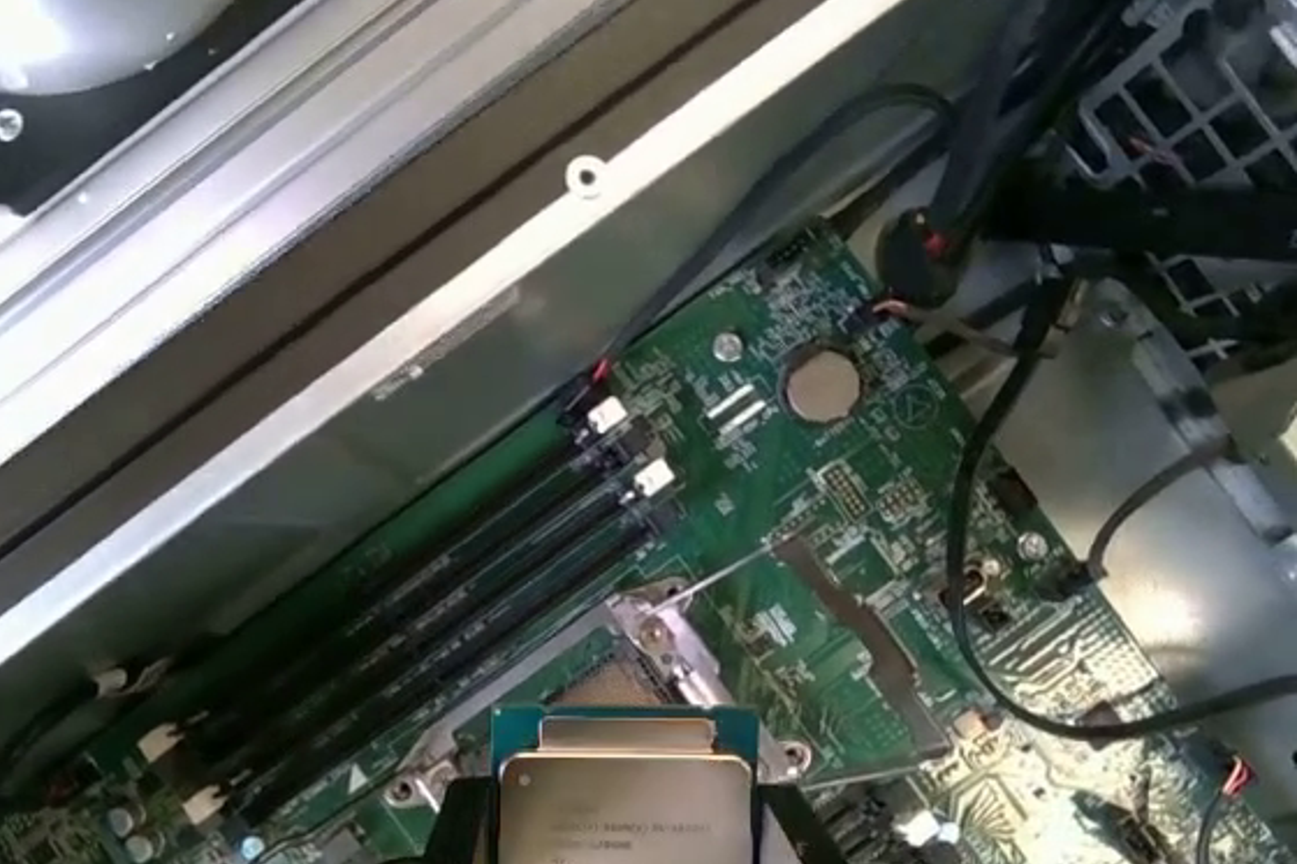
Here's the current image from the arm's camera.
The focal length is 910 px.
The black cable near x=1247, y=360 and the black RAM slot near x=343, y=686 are 237 millimeters apart.
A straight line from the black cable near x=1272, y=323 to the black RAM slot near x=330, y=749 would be 257 millimeters long.
